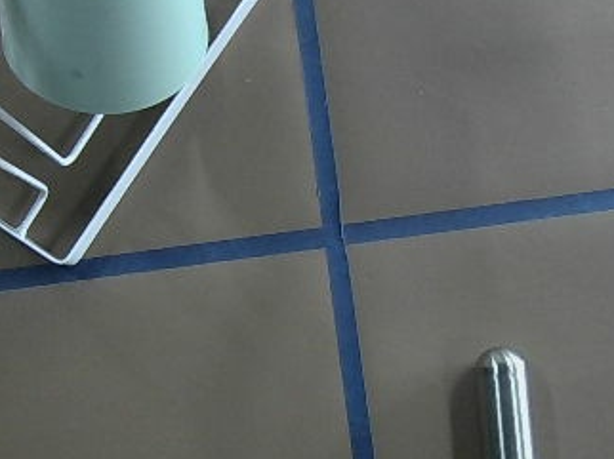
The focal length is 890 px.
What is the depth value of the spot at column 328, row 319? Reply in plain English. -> Looking through the camera, the spot at column 328, row 319 is about 41.0 cm away.
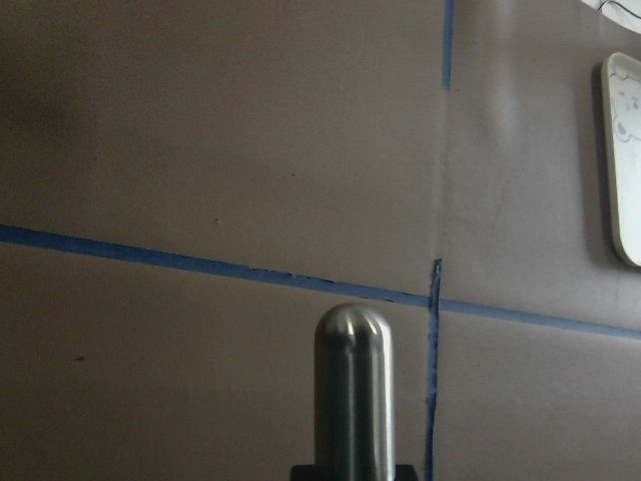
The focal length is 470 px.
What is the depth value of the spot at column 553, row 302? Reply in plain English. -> Looking through the camera, the spot at column 553, row 302 is about 46.6 cm away.
